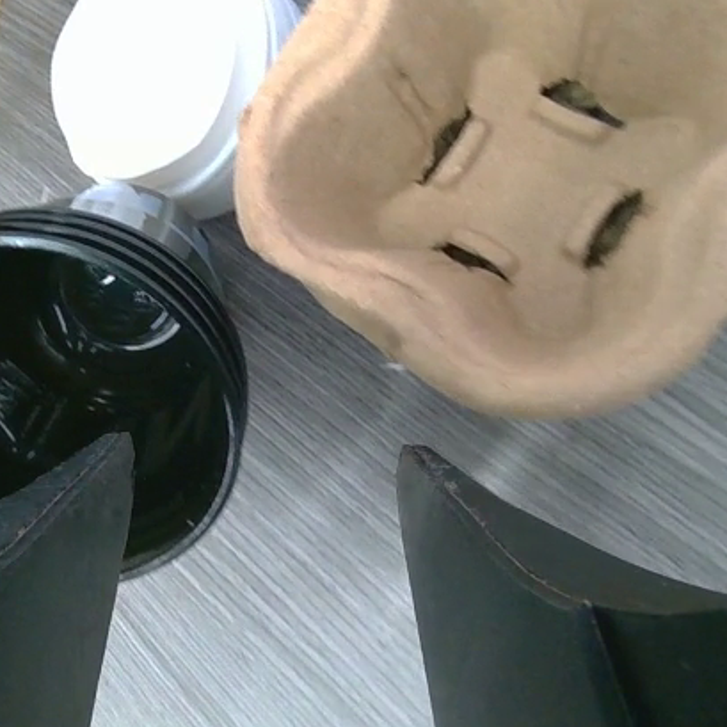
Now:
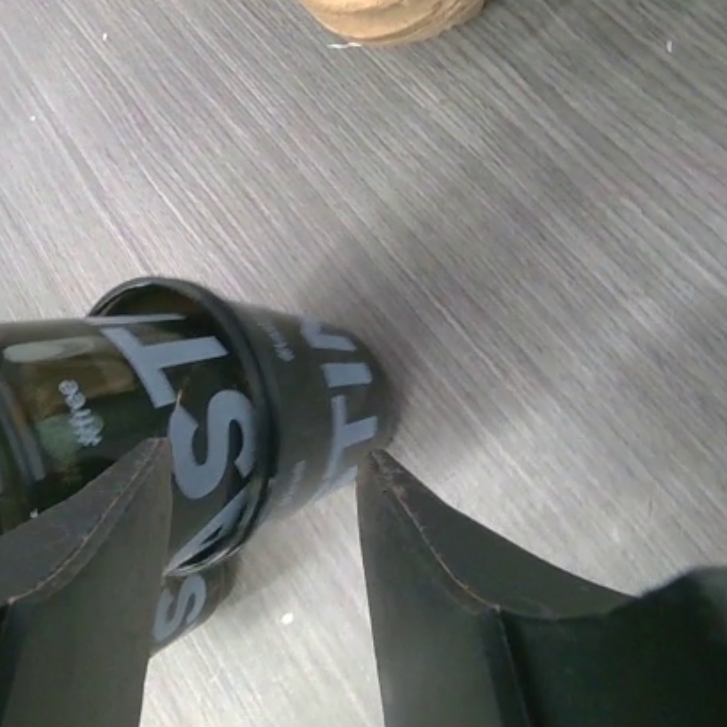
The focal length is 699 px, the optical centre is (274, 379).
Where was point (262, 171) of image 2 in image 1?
[310, 524]
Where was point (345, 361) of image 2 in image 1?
out of view
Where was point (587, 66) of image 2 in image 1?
out of view
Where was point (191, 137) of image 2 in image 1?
hidden
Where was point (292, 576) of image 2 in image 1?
out of view
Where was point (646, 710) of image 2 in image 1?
on the gripper
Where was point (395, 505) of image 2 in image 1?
on the gripper
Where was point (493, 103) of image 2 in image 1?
[651, 440]
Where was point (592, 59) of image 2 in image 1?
out of view
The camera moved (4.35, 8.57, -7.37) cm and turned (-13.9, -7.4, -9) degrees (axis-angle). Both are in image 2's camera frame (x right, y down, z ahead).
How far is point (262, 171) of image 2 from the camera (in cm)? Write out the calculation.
Same point in image 1: (310, 524)
Lens distortion: small
Without the rotation = (310, 524) rotated by (13.9, 7.4, 9) degrees = (390, 365)
Shift in y = 365 - 171 = 194 px
Pixels from centre = 365 - 379 = -14 px
Depth = (focal length * move down - pixels from centre * move ahead) / shift = (699 * 8.57 - (-14) * (-7.37)) / 194 = (5990.43 - 103.18) / 194 = 5887.25 / 194 = 30.3 cm
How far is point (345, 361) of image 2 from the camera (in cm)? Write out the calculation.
Same point in image 1: out of view, so can't triangulate
Estimated depth: about 21.8 cm
